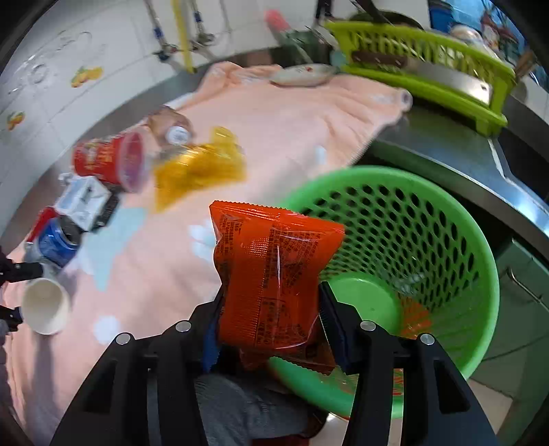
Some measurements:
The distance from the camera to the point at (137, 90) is 0.410 meters.
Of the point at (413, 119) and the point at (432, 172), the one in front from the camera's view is the point at (432, 172).
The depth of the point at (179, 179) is 0.196 meters.
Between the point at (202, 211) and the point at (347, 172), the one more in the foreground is the point at (202, 211).
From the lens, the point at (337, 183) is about 0.248 meters away.
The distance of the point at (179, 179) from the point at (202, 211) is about 0.044 meters.
